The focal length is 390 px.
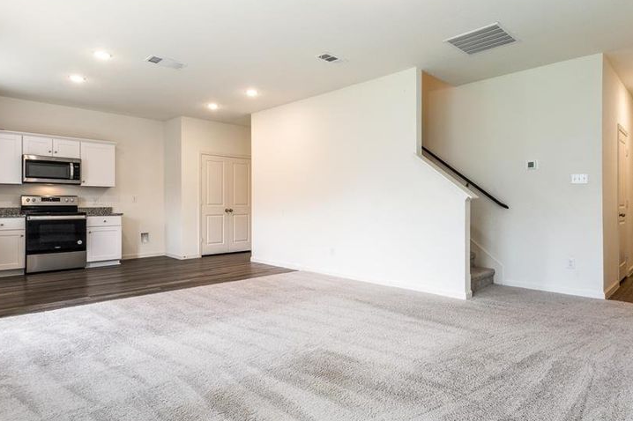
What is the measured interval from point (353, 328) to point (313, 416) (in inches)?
56.6

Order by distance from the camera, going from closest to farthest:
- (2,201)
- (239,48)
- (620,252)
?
(239,48), (620,252), (2,201)

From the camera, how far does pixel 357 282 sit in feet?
17.6

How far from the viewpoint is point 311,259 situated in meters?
6.24

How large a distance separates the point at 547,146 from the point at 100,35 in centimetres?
520

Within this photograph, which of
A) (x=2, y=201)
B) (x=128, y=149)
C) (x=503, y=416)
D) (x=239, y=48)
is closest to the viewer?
(x=503, y=416)

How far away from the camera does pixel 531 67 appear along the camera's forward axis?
4.77 meters

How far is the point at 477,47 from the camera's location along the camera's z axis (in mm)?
4132

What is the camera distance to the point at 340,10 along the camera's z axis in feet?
11.2

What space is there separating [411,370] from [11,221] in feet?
21.0

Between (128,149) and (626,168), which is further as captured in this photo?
(128,149)

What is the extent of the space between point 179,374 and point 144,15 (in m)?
3.09

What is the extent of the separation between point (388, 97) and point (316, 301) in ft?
9.32

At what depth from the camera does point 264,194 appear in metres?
7.12

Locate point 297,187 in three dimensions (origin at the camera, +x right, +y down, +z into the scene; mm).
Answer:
(-308, -388, 6473)

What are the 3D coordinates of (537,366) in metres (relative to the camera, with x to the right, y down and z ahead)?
(1.46, 1.03, 2.50)

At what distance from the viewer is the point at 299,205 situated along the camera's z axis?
645cm

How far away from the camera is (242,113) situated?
7.35 metres

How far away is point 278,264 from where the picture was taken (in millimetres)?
6790

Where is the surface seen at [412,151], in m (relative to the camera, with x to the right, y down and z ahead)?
(1.23, -0.76, 4.93)

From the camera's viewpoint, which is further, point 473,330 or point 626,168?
point 626,168

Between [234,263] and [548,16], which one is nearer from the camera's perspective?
[548,16]

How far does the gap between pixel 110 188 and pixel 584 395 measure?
25.9ft
